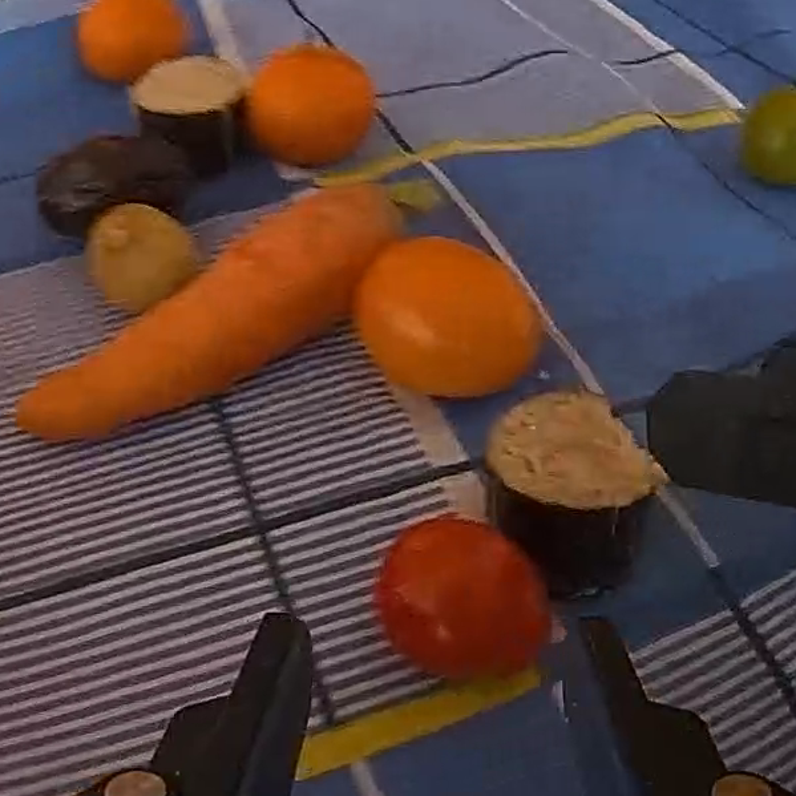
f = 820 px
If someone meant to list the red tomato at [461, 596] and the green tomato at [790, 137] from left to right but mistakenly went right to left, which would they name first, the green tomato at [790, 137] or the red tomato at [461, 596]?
the green tomato
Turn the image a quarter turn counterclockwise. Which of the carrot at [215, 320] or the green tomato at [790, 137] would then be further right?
the carrot
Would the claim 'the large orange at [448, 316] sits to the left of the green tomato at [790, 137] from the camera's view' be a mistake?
no
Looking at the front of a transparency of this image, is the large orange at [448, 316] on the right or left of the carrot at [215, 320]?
right
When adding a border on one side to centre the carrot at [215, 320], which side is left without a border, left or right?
right
